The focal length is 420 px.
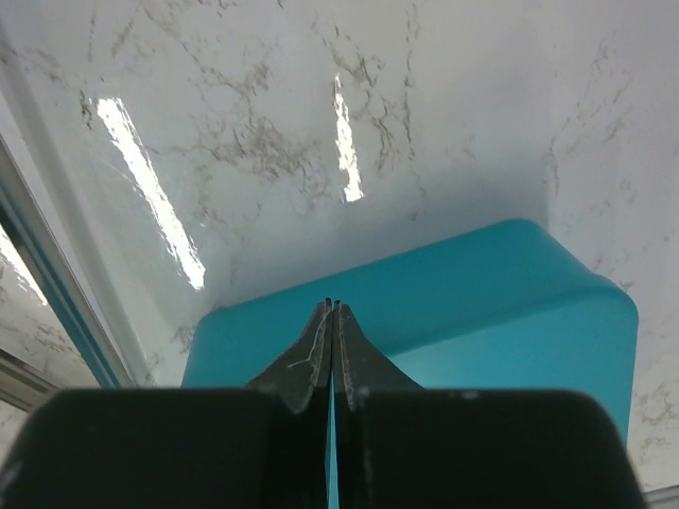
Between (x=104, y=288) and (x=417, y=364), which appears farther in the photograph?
(x=104, y=288)

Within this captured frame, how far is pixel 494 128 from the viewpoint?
16.9 centimetres

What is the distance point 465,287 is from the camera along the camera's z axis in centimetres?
16.3

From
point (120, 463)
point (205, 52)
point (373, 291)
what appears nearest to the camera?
point (120, 463)

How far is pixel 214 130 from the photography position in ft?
0.512

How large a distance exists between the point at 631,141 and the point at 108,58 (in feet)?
0.692

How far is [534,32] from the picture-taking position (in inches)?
5.96

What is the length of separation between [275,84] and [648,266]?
213mm

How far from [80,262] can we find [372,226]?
0.421 ft

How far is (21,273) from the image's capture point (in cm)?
17.7

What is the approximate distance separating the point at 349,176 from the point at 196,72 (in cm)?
6.9

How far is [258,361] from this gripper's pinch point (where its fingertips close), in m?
0.038

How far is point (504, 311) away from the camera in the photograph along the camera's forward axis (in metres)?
0.147

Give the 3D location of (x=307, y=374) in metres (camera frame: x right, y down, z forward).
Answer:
(-0.006, 0.024, 0.084)

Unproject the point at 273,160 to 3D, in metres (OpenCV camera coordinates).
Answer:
(-0.026, -0.038, 0.165)

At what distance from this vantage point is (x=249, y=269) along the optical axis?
0.624 ft

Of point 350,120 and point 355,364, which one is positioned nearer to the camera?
point 355,364

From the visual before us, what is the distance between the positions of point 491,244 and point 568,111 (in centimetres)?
6.2

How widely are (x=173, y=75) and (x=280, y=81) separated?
0.123ft

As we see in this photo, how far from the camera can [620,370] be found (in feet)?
0.517

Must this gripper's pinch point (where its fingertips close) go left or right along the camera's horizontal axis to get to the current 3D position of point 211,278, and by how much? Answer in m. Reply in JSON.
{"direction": "left", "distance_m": 0.056}

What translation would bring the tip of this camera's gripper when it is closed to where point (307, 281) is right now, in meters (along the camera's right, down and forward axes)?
(-0.013, -0.008, 0.049)

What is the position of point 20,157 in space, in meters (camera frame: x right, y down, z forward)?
(-0.118, -0.036, 0.152)

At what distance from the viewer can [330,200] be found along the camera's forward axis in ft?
0.581

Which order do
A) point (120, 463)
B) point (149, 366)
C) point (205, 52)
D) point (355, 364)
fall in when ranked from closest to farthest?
point (120, 463) → point (355, 364) → point (205, 52) → point (149, 366)

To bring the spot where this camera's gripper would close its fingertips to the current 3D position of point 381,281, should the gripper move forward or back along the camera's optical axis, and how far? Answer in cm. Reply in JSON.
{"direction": "forward", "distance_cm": 3.2}
